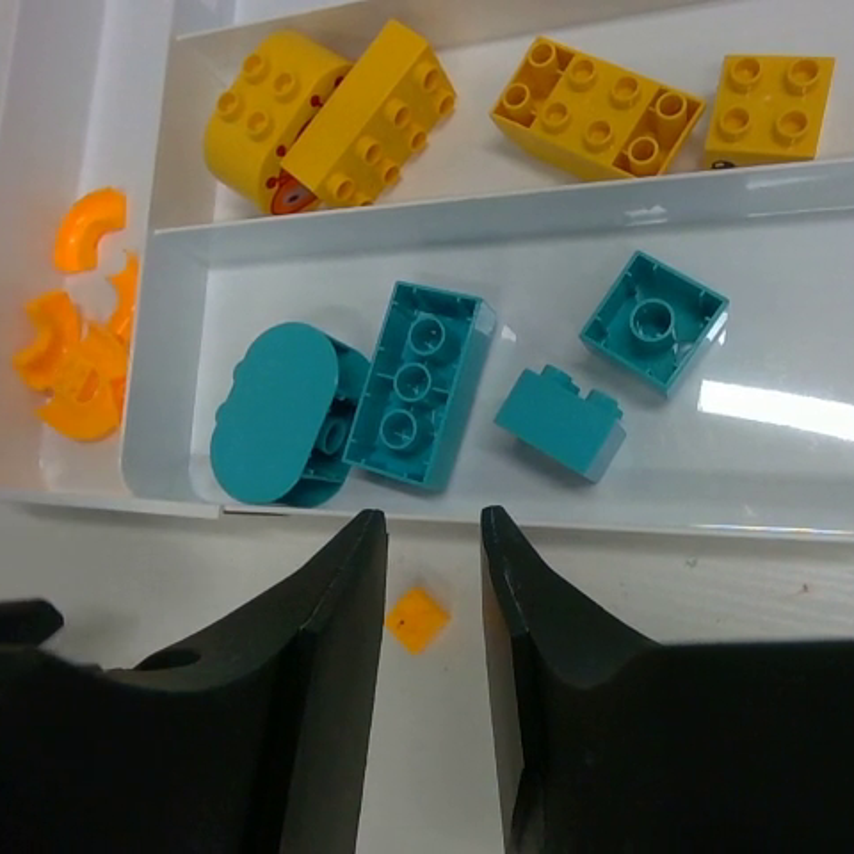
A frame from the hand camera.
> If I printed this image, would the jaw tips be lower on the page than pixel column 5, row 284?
Yes.
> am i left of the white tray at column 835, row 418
yes
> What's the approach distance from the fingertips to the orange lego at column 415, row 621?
About 22 mm.
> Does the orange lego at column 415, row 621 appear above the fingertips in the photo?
No.
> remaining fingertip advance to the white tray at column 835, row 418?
55 mm more.
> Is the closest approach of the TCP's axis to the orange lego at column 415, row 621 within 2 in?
no
